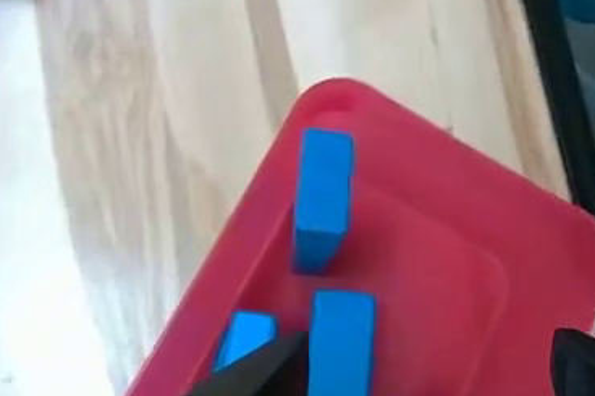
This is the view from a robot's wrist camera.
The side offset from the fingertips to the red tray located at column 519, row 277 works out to 0.054 m right.
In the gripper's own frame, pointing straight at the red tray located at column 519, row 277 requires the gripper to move down.
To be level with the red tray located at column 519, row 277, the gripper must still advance 0.125 m.
